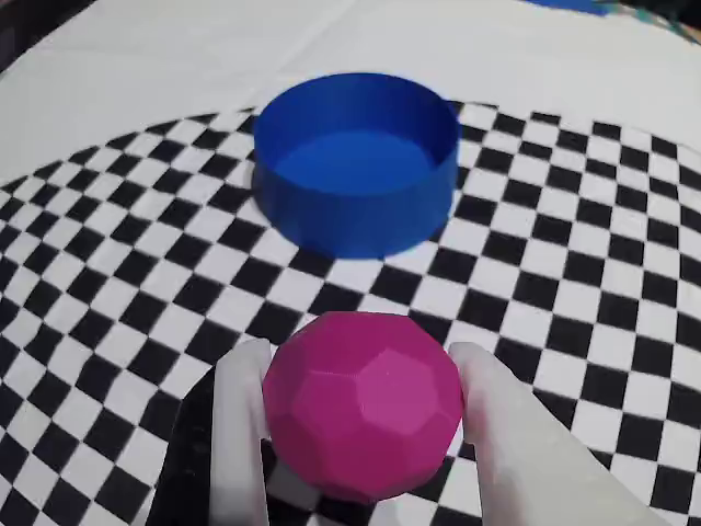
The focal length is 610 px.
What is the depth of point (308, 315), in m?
0.258
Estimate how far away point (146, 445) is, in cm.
21.0
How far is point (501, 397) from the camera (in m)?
0.096
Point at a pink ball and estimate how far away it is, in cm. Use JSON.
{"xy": [364, 395], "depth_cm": 9.6}
